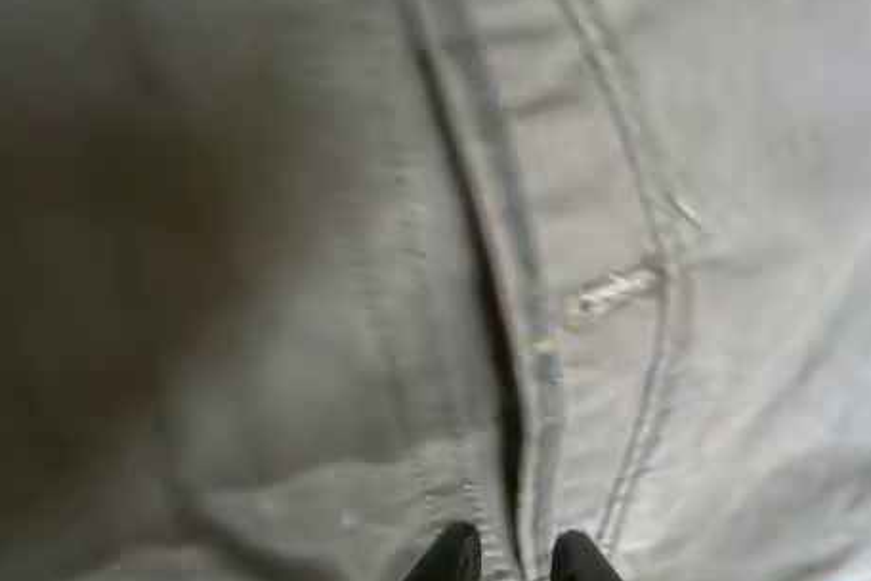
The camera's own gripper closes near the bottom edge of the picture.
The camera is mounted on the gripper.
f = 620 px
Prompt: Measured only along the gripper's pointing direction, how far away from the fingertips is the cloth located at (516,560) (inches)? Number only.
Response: 1.7

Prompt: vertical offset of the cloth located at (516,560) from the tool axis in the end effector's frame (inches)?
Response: 1.8 down

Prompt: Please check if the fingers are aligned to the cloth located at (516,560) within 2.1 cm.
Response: no

